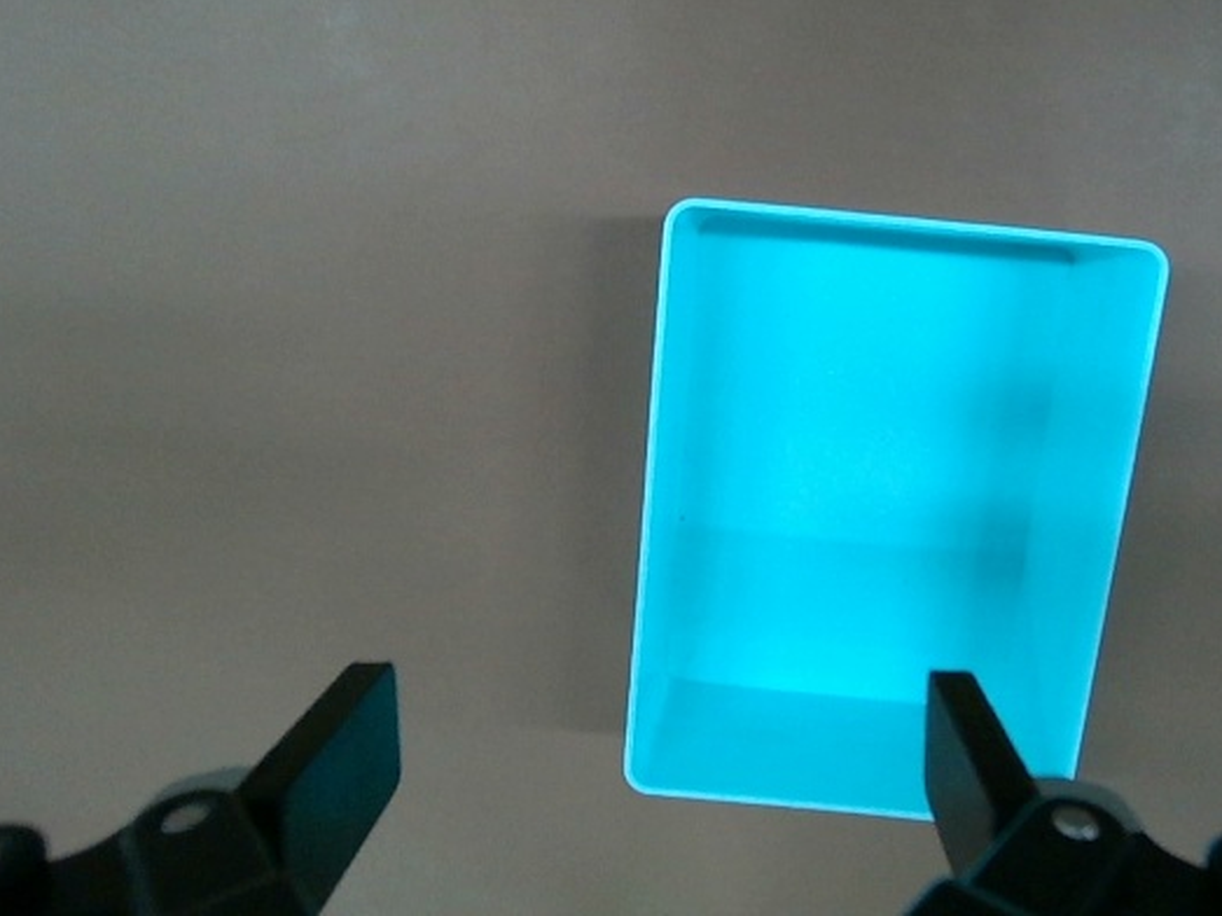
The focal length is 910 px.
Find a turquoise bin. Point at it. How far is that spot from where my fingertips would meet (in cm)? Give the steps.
Where the fingertips would meet: at (670, 688), depth ≈ 16.4 cm
Turquoise bin: at (898, 403), depth ≈ 54.1 cm
Ahead = object depth - fingertip depth = 54.1 - 16.4 = 37.7 cm
Right of the fingertips ≈ 11.1 cm
Down from the fingertips ≈ -3.3 cm
Total distance = √(ahead² + right² + down²) = √(37.7² + 11.1² + (-3.3)²) = 39.4 cm
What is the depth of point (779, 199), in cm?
52.2
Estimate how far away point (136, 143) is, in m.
0.528
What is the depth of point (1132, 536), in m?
0.552
